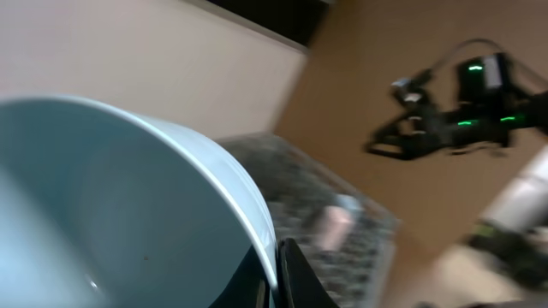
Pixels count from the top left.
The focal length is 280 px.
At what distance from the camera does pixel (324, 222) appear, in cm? about 63.3 centimeters
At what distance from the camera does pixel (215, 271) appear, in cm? about 12.3 centimeters
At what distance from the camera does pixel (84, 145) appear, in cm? about 10.9 centimeters
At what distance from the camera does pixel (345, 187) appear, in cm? about 84.4 centimeters
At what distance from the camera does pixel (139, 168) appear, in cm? about 12.0 centimeters
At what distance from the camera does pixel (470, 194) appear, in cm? about 88.5 centimeters
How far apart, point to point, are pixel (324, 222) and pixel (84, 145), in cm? about 57.9 centimeters
